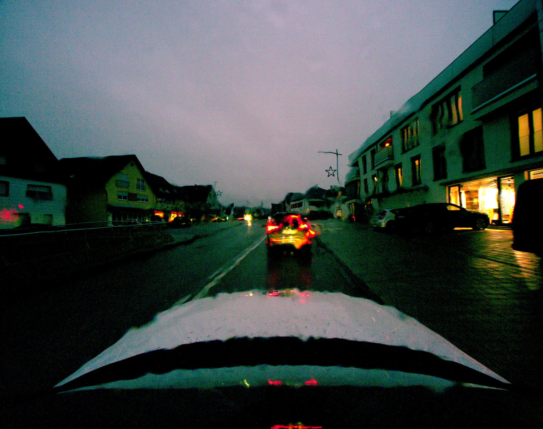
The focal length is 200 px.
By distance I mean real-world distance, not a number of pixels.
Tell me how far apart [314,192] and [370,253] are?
67292mm

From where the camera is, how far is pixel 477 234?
344 inches

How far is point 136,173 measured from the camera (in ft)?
120

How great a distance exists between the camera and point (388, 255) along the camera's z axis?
21.9 feet

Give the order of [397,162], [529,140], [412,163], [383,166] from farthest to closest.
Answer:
[383,166]
[397,162]
[412,163]
[529,140]

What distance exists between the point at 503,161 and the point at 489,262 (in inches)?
358

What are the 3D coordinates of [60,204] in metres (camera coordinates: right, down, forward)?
(-26.69, -1.08, 25.28)

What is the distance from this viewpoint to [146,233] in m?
9.71

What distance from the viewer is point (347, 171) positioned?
2234 cm

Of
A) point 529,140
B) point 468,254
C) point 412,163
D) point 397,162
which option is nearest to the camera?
point 468,254

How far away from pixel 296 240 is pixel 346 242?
3.96m

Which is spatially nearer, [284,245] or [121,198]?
[284,245]

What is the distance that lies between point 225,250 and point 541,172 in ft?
46.8

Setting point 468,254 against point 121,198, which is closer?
point 468,254

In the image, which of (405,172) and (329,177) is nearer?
(405,172)

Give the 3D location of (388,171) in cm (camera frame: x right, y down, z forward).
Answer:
(1198, -441, 2158)

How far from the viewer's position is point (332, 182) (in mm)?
22936

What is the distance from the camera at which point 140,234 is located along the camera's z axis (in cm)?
923

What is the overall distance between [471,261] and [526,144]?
8929 mm

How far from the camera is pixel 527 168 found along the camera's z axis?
9387 mm

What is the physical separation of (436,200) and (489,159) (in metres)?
4.35

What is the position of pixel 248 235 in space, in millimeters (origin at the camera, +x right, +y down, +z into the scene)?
(-1964, 1617, 14992)

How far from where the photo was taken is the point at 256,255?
25.4ft
